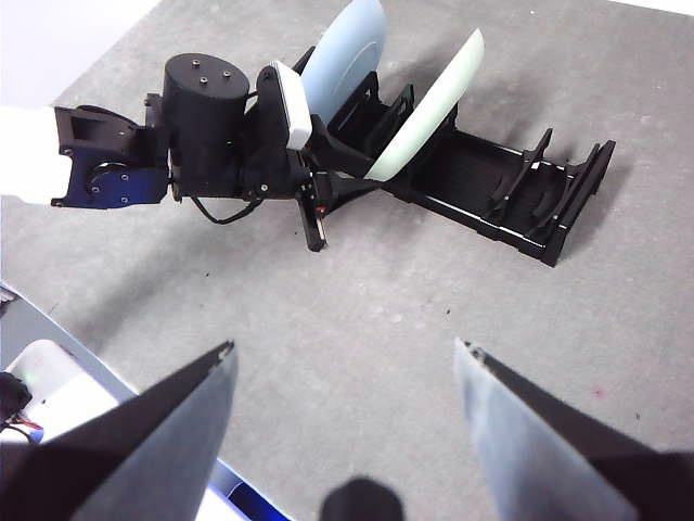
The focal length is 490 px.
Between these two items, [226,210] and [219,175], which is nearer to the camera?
[219,175]

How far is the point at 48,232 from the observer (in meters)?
0.695

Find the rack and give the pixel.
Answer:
(510, 207)

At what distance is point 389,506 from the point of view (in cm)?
45.1

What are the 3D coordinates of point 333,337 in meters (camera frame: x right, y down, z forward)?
(-0.025, 0.086, 0.538)

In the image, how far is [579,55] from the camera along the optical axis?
0.654m

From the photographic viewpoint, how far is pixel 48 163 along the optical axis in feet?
1.119

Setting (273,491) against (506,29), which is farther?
(506,29)

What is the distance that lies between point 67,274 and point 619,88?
2.468 ft

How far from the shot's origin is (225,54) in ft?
2.634

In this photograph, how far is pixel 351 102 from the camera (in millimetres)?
603

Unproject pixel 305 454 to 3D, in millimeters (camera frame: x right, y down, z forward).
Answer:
(-50, 194, 486)

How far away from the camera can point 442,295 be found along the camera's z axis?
53.6 cm

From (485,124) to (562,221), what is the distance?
8.69 inches

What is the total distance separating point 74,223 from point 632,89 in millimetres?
765

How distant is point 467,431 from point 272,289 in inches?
10.55

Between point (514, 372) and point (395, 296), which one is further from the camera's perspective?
point (395, 296)

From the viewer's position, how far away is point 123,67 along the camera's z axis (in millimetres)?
840
